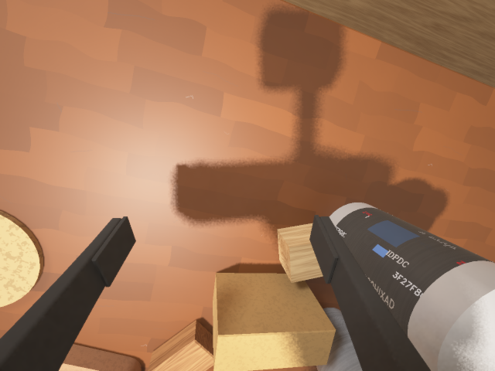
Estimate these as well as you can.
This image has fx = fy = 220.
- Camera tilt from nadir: 17°
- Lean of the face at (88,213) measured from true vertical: 90°
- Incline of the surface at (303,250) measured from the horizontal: 0°
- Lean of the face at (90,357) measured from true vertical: 0°
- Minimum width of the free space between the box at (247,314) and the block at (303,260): 1.4 centimetres
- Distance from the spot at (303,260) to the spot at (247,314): 5.9 centimetres
